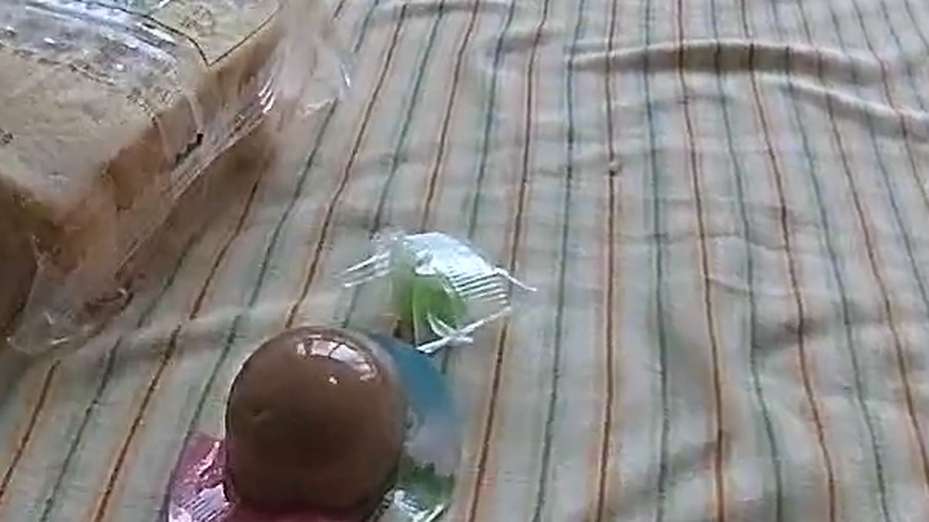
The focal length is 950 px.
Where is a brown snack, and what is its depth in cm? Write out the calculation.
Pixel: (315, 408)
Edges: (309, 511), (322, 327)
Span in the image = √((322 - 309)² + (511 - 327)²) = 184 px
Real span ≈ 2.6 cm
Depth = focal length · real span / span in the image = 950 · 2.6 / 184 = 13.4 cm
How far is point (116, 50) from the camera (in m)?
0.161
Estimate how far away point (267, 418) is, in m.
0.132
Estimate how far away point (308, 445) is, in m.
0.130
